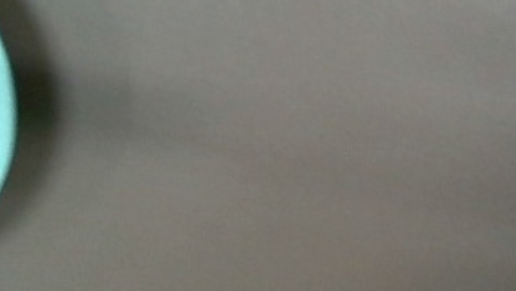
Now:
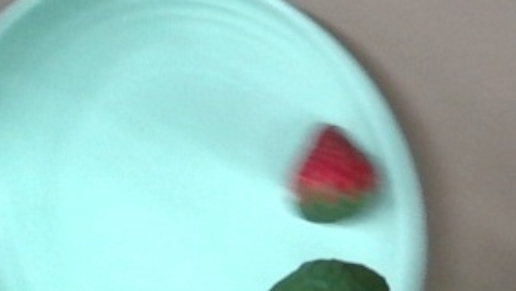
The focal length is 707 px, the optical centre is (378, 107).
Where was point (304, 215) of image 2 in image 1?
out of view
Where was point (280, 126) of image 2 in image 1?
out of view
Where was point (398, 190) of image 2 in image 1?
out of view
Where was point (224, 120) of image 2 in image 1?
out of view
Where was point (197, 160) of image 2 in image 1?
out of view
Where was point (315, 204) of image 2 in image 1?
out of view
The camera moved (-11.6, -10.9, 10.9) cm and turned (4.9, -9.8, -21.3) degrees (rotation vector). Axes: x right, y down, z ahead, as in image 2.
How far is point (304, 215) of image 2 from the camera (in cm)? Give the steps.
Same point in image 1: out of view, so can't triangulate
Estimated depth ≈ 25.1 cm
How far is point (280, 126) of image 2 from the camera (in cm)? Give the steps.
Same point in image 1: out of view, so can't triangulate
Estimated depth ≈ 27.4 cm
